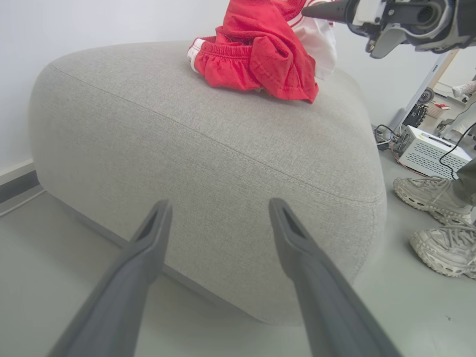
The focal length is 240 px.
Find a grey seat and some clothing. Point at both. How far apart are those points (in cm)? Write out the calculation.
Grey seat: at (204, 138), depth: about 29.1 cm
Clothing: at (264, 58), depth: about 32.4 cm
Offset across the image: about 13.7 cm
Depth offset = 32.4 - 29.1 = 3.3 cm
Straight-line distance = sqrt(offset across the image^2 + depth offset^2) = sqrt(13.7^2 + 3.3^2) = 14.1 cm
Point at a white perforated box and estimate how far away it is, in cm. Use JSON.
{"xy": [428, 150], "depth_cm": 116.4}
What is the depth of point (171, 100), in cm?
31.3
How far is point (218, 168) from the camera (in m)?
0.286
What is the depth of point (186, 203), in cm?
30.8
